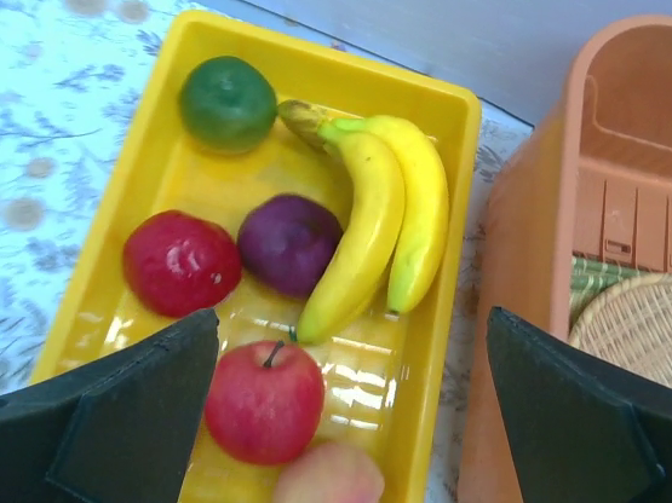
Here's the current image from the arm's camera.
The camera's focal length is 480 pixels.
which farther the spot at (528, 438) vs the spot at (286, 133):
the spot at (286, 133)
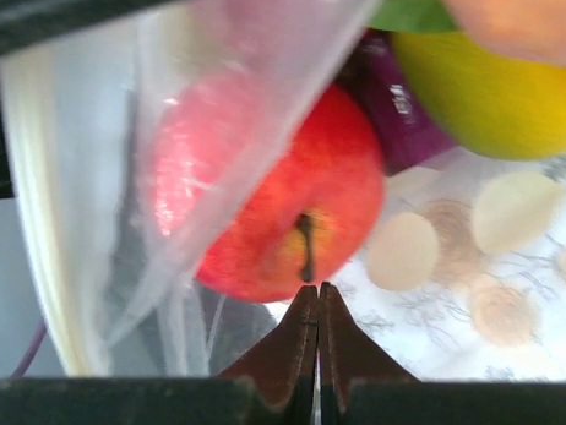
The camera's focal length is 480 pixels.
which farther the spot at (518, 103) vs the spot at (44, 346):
the spot at (44, 346)
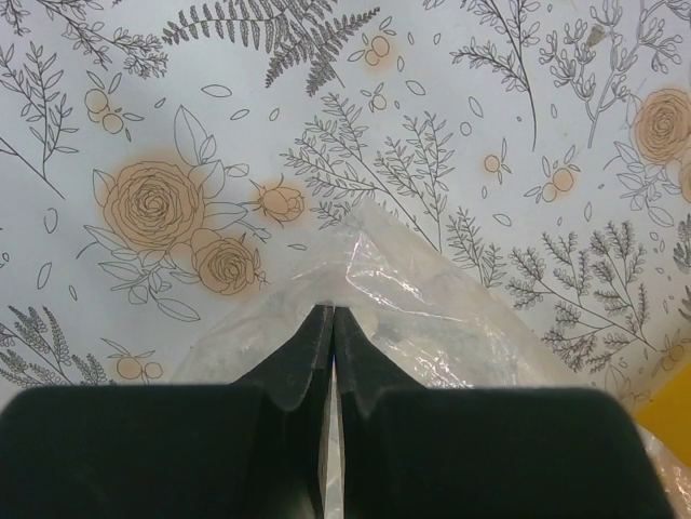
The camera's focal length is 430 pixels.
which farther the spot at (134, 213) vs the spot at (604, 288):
the spot at (604, 288)
